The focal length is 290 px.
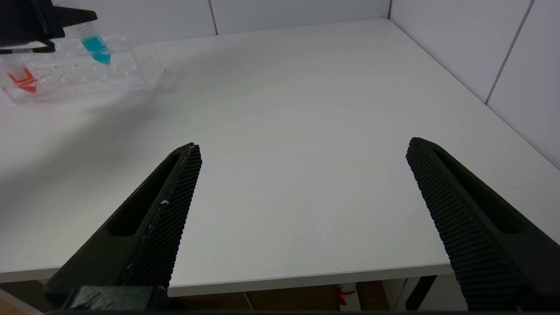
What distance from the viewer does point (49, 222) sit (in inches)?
12.03

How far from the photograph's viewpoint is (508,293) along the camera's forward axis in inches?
2.64

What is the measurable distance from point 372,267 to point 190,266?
0.536 ft

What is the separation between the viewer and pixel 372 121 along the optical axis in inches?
15.97

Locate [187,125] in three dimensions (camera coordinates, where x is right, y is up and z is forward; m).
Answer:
(-0.143, 0.054, 0.429)

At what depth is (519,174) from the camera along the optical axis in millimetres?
310

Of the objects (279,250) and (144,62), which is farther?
(144,62)

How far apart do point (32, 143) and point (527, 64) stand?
0.68 m

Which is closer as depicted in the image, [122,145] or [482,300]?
[482,300]

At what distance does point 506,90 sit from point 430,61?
0.592 feet

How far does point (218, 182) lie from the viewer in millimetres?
338

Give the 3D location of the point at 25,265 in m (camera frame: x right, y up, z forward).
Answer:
(-0.245, -0.100, 0.270)

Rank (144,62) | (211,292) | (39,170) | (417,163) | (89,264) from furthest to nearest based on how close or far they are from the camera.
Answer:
(144,62) → (39,170) → (211,292) → (417,163) → (89,264)

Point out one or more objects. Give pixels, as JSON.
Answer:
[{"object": "clear rack", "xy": [87, 75]}]

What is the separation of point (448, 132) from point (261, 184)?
0.26m

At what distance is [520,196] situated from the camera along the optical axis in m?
0.29

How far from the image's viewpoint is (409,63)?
532 mm

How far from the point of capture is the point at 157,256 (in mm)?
81
